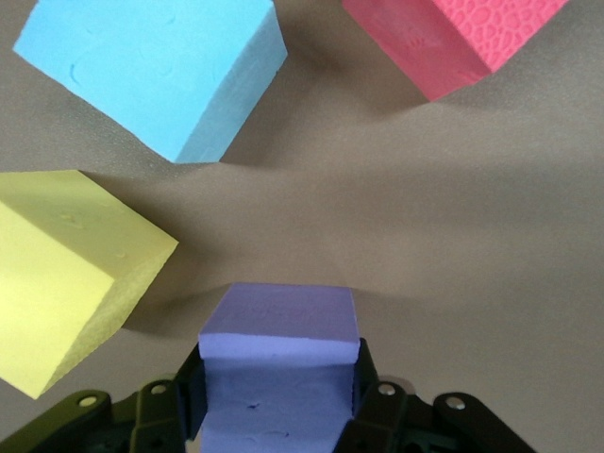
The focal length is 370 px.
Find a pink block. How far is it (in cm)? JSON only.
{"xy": [447, 44], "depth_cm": 11.8}
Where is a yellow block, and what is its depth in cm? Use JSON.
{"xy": [80, 257], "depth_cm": 12.6}
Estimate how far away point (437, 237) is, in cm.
18.0
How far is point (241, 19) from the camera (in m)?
0.11
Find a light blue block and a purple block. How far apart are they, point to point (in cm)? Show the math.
Light blue block: pixel (179, 70), depth ≈ 11.3 cm
Purple block: pixel (279, 343), depth ≈ 13.3 cm
Offset in the image plane ≈ 9.6 cm
Depth offset = 13.3 − 11.3 = 2.0 cm
Straight-line distance = √(offset in the image plane² + depth offset²) = √(9.6² + 2.0²) = 9.8 cm
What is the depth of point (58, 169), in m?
0.18
